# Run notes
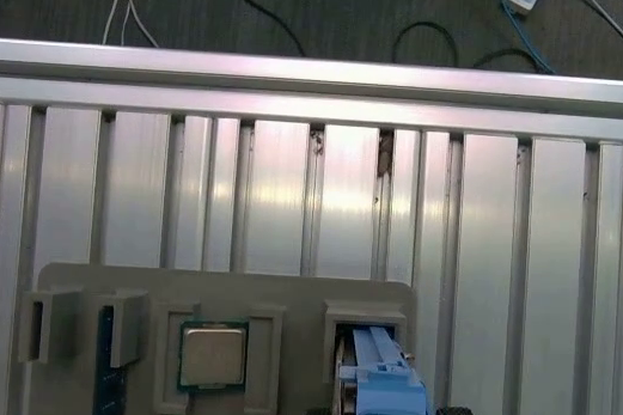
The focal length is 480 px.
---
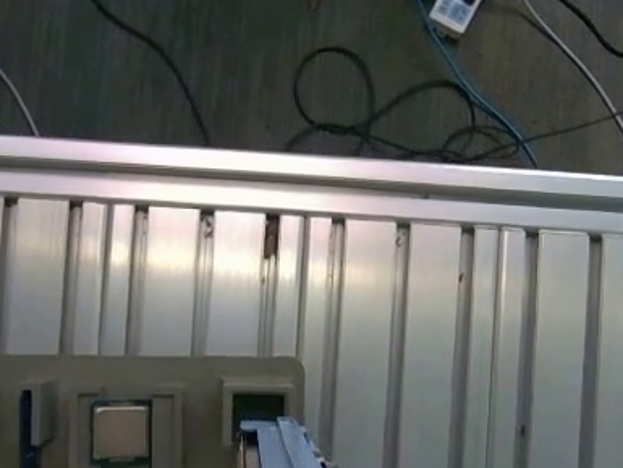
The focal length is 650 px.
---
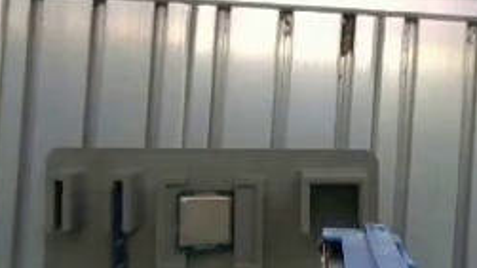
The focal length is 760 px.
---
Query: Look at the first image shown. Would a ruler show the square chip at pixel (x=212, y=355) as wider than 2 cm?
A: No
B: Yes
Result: B: Yes
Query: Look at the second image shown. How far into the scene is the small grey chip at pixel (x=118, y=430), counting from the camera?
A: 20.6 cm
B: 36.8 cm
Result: B: 36.8 cm
